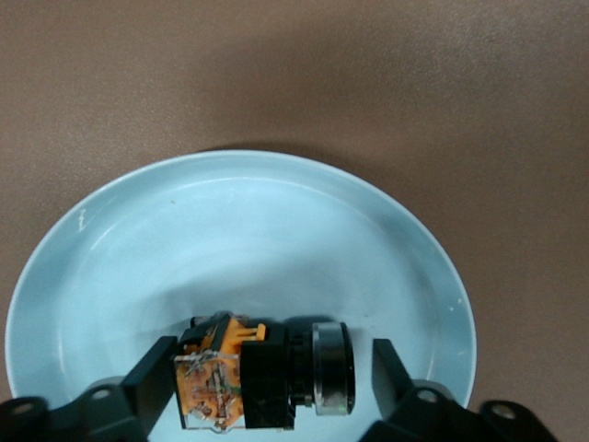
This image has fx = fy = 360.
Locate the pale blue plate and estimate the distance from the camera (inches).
<239, 230>, 5.5 inches
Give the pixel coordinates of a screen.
I can't spot any screen.
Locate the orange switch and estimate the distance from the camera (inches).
<262, 378>, 5.1 inches
